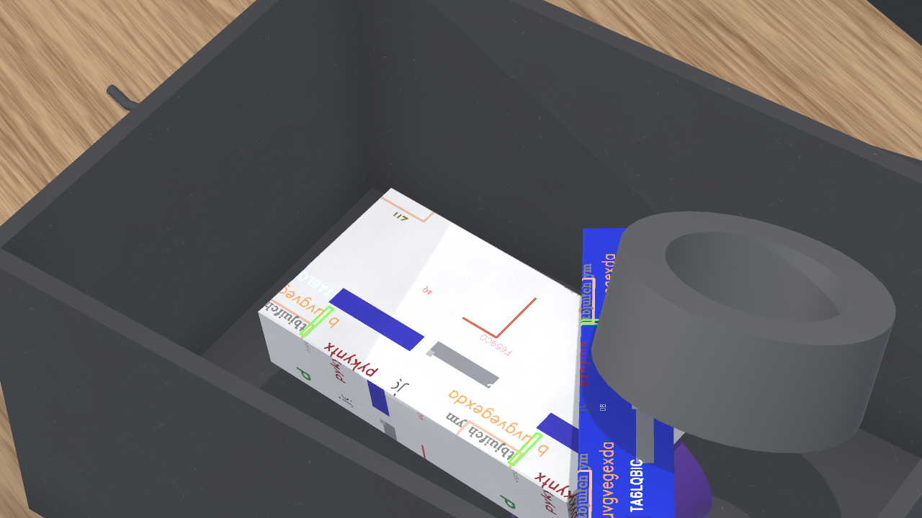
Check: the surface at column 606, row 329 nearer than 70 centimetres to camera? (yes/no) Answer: No
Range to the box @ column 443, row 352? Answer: 112.1 centimetres
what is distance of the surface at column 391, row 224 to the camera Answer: 117.1 centimetres
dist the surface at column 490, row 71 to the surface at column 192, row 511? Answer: 25.7 centimetres
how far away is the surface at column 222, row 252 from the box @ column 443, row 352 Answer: 16.1 centimetres
